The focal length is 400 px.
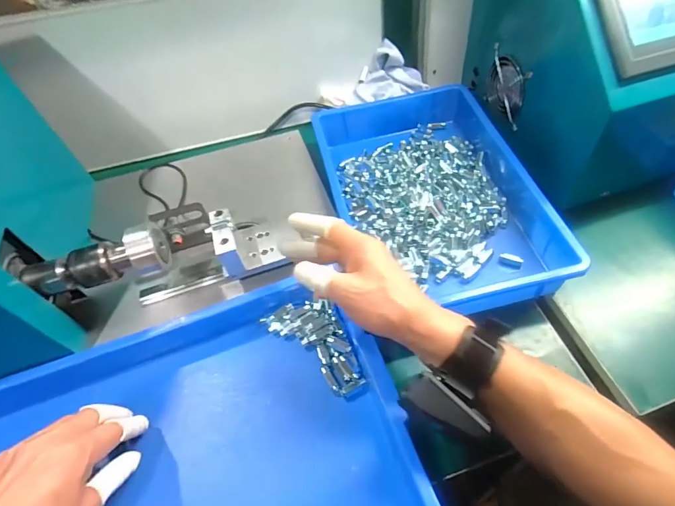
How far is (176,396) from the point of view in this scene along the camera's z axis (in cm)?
43.4

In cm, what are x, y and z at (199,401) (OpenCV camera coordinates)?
(-14.0, 15.2, 42.7)

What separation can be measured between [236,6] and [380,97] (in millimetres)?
232

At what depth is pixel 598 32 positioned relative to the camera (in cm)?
38.7

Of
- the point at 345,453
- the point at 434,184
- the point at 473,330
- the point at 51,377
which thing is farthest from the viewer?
the point at 434,184

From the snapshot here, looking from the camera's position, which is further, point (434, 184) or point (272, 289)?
point (434, 184)

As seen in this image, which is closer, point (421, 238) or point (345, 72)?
point (421, 238)

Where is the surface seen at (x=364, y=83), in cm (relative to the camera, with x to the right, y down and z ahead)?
(4.5, -27.3, 64.3)

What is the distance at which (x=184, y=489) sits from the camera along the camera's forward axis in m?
0.377

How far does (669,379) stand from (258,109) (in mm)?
636

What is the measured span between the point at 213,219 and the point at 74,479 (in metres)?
0.251

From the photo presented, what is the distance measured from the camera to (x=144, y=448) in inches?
15.78

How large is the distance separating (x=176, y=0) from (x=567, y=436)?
0.652 m

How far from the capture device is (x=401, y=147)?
609mm

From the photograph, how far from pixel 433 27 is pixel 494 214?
12.90 inches

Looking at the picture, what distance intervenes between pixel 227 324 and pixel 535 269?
1.204 feet

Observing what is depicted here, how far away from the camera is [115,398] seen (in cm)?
43.7

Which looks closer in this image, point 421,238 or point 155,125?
point 421,238

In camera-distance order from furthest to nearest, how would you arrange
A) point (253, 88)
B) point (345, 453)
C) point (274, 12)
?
point (253, 88) > point (274, 12) > point (345, 453)

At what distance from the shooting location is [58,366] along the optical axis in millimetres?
433

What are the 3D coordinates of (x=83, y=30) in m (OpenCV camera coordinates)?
(-0.315, -0.279, 0.534)

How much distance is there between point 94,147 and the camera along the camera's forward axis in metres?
0.616

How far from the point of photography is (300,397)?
1.372ft
